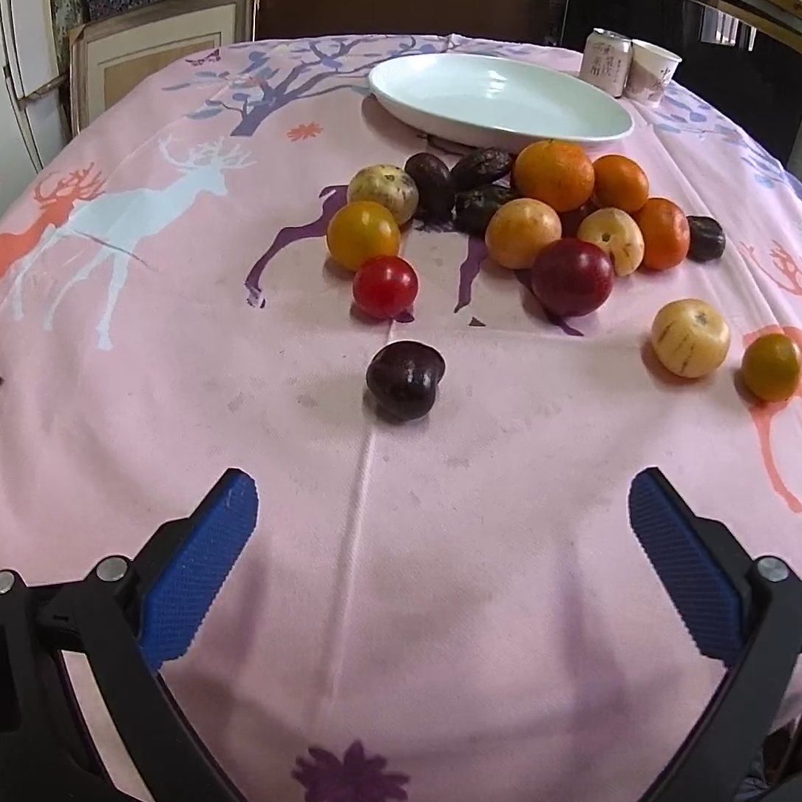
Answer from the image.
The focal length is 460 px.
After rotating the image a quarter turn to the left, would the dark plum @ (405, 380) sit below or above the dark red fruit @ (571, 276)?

below

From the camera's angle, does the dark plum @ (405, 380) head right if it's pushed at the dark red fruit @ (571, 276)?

yes

